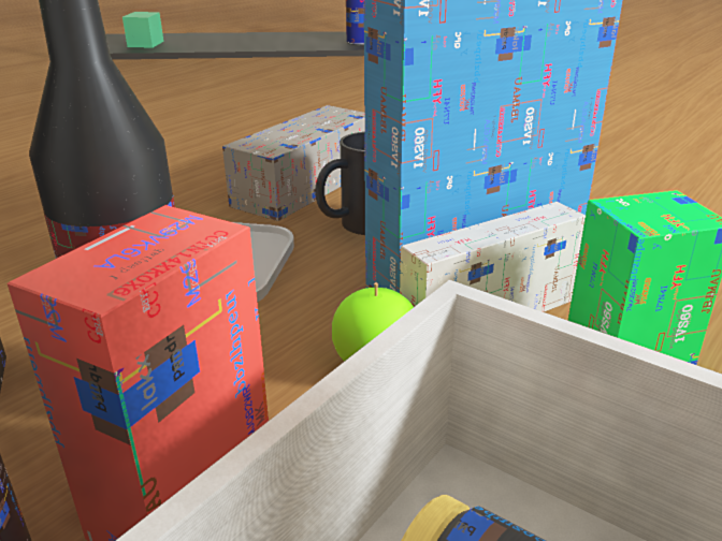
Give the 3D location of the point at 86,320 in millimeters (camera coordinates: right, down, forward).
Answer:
(-115, 21, 294)

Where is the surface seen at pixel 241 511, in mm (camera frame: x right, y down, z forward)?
(-49, 100, 285)

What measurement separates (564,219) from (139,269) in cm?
36.6

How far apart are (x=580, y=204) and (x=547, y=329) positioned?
31.0cm

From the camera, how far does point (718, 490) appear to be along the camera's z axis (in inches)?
13.30

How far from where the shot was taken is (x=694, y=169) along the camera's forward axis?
0.903 metres

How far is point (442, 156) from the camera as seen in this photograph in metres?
0.528

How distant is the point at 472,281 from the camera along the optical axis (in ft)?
1.734

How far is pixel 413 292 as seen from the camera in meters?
0.524

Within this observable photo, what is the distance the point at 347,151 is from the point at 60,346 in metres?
0.430

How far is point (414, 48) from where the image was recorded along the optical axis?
0.474 m

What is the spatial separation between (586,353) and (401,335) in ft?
0.324

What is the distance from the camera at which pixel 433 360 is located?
0.396 m

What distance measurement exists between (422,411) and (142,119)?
240 mm

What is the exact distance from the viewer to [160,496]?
0.351m

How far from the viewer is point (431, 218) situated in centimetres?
54.9

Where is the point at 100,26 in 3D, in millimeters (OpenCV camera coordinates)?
(-144, -135, 386)

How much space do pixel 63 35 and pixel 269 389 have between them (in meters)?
0.268
